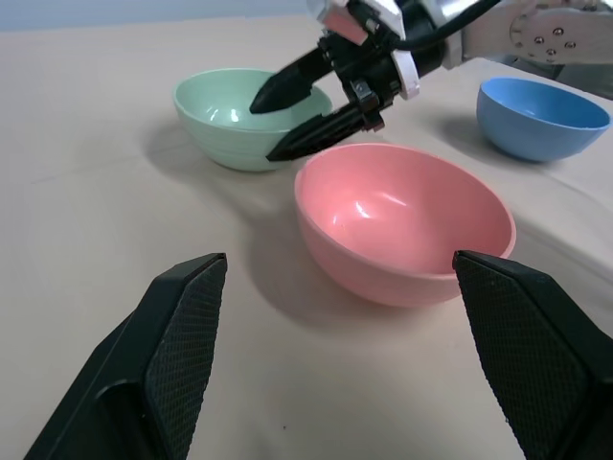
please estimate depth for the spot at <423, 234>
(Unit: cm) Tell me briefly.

The spot at <423, 234> sits about 27.3cm away.

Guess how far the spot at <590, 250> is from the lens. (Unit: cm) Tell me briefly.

Looks like 30.6cm.

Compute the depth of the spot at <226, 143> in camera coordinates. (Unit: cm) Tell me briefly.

28.9cm.

